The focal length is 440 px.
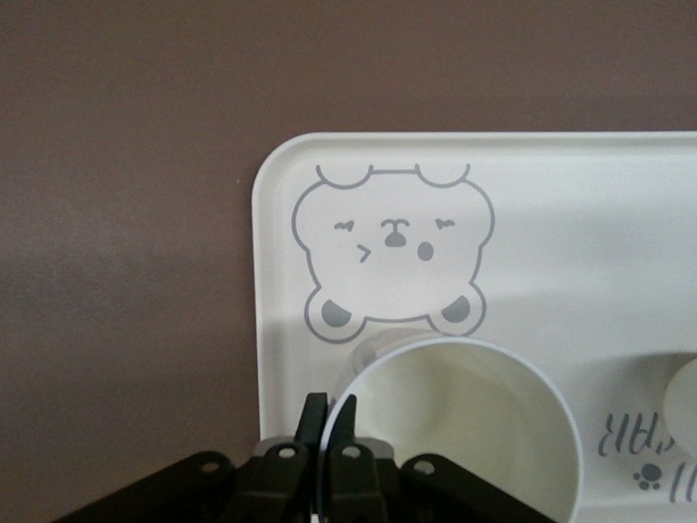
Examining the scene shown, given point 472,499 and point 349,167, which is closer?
point 472,499

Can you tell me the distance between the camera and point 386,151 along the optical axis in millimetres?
223

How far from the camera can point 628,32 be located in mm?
229

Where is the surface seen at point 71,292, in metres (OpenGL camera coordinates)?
(-0.140, -0.016, -0.223)

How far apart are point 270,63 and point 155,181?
0.083m

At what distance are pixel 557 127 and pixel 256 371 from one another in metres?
0.202

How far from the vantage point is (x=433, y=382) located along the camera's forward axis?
0.211 metres

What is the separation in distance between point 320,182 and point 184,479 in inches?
5.94

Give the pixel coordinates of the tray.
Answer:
(558, 217)

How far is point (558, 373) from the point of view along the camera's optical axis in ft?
0.760

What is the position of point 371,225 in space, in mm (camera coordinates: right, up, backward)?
(12, 18, -225)

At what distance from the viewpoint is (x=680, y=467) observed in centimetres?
23.6

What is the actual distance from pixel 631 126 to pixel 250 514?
9.99 inches

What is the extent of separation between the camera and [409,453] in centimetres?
21.3

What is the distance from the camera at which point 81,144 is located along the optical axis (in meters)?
0.221

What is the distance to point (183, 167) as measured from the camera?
223 millimetres

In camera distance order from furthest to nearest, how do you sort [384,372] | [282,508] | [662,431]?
[662,431] > [384,372] > [282,508]

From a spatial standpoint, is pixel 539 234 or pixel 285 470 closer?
pixel 285 470
